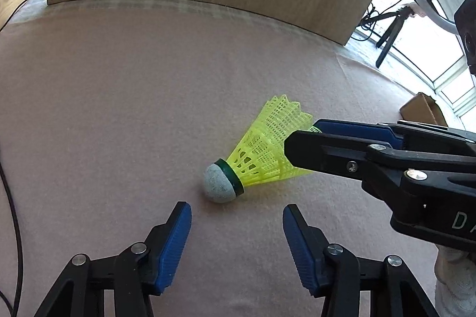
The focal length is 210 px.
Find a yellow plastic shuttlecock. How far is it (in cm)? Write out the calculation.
Pixel: (258, 160)
Endpoints: (230, 200), (308, 113)
Size in the image = √((308 - 230)² + (200 - 113)²) = 117 px
Real size ≈ 7.5 cm
Distance = focal length · real size / size in the image = 210 · 7.5 / 117 = 13.5 cm
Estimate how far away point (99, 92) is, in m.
0.147
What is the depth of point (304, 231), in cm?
8.4
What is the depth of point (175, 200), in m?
0.135
